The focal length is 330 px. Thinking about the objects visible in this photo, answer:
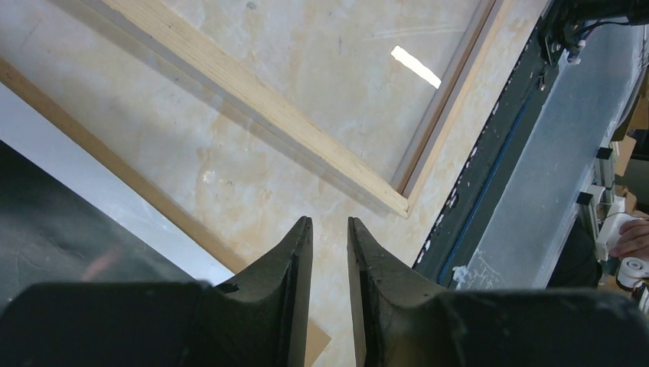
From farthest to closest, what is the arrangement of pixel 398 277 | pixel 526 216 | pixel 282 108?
1. pixel 526 216
2. pixel 282 108
3. pixel 398 277

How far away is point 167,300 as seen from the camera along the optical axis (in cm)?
3.3

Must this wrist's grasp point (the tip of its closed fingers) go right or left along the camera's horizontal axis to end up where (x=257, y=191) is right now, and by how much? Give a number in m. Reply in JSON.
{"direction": "left", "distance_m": 0.048}

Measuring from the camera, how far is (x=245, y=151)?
20.4cm

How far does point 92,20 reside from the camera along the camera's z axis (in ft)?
0.47

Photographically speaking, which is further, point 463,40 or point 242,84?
point 463,40

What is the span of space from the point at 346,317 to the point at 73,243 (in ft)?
0.76

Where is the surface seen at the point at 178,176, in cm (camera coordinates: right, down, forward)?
(-8.4, -0.4, 18.2)

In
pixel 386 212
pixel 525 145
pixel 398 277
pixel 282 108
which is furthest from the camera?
pixel 525 145

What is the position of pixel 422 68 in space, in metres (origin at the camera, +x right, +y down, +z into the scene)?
(0.083, -0.104, 0.296)

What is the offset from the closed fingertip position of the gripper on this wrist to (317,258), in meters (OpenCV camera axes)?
(-0.010, 0.042, 0.120)

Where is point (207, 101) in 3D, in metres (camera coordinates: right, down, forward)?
(-0.068, -0.046, 0.182)

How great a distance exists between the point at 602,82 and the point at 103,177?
0.86 m

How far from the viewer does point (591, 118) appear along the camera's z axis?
0.68 metres

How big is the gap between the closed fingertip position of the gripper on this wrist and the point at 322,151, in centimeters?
8.0

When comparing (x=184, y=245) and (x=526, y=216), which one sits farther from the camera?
(x=526, y=216)

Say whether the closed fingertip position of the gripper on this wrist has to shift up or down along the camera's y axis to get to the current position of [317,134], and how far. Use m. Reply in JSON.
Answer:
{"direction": "up", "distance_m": 0.051}

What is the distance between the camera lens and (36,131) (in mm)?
136

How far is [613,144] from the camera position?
0.85 metres

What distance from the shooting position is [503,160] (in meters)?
0.45

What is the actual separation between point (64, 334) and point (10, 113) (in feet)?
0.48

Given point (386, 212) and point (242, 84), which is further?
point (386, 212)

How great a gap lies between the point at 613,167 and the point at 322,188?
93.2cm

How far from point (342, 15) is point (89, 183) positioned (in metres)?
0.18

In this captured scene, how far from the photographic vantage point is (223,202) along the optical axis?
0.20 m

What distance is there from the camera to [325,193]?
0.26m

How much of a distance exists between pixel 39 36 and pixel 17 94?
0.083 feet
